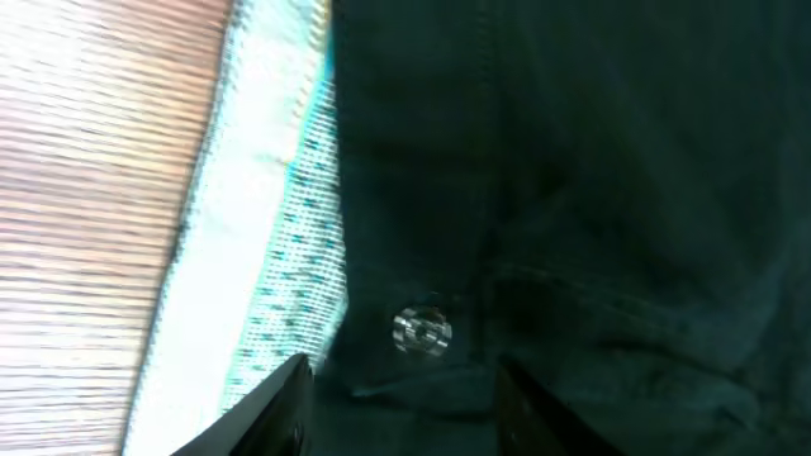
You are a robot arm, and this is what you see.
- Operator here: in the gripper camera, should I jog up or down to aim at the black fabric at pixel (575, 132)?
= up
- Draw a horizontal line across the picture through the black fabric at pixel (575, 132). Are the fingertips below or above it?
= below
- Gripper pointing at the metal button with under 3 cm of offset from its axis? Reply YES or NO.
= YES
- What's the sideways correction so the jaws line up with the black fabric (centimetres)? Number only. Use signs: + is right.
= 5.2
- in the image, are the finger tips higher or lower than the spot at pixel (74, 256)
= lower
